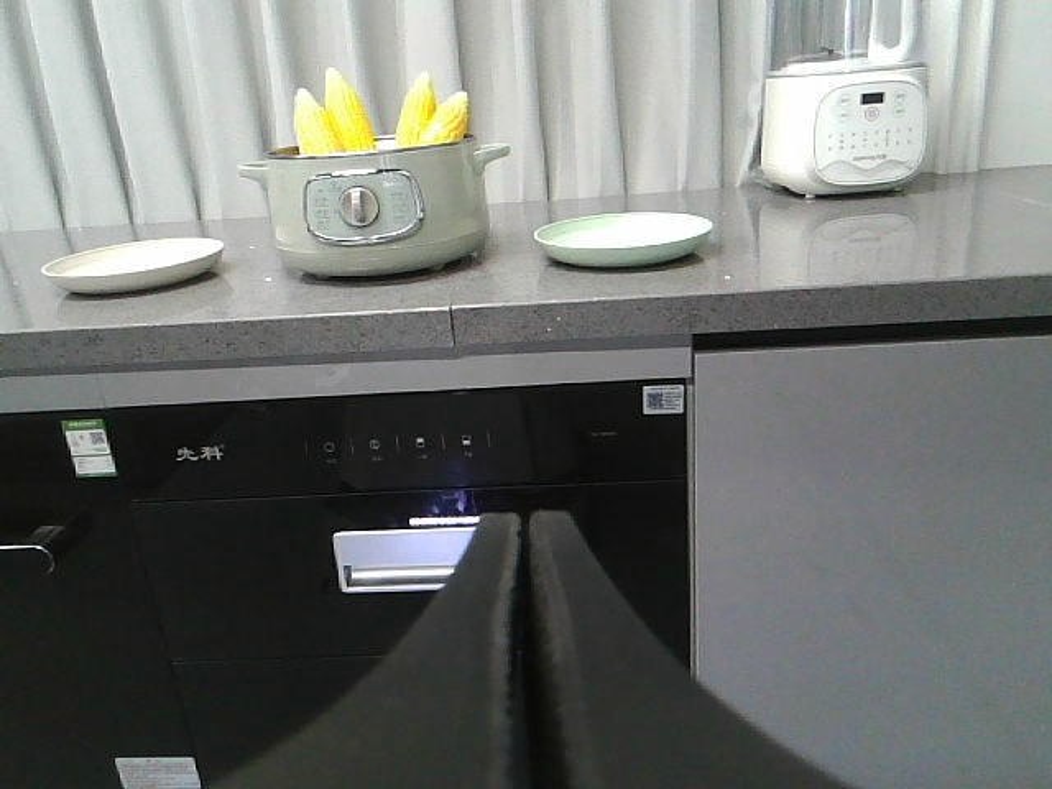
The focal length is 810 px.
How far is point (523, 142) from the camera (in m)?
1.323
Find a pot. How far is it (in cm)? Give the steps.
Pixel: (392, 209)
Edge pixels: (373, 151), (386, 274)
Apparent span = √((386 - 373)² + (274 - 151)²) = 124 px
Actual span ≈ 12.4 cm
Depth = focal length · actual span / apparent span = 810 · 12.4 / 124 = 81.0 cm
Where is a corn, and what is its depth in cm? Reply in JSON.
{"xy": [355, 135], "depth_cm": 96.9}
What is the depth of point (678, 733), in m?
0.066
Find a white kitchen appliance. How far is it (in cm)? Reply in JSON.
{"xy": [845, 86], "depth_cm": 107.1}
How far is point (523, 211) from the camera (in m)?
1.254
